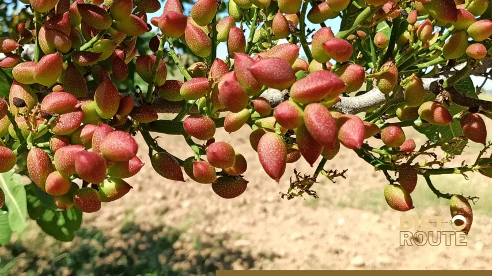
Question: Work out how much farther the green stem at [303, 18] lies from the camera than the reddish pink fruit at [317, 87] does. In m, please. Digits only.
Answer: 0.077

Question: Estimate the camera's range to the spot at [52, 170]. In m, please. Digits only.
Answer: 0.292

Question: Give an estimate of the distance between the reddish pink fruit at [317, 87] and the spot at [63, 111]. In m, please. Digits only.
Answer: 0.112

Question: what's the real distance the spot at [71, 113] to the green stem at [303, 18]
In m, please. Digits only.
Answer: 0.128

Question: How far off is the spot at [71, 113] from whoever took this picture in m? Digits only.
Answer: 0.292

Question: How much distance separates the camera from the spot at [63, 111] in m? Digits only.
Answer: 0.291

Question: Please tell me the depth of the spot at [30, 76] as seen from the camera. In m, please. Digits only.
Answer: 0.300

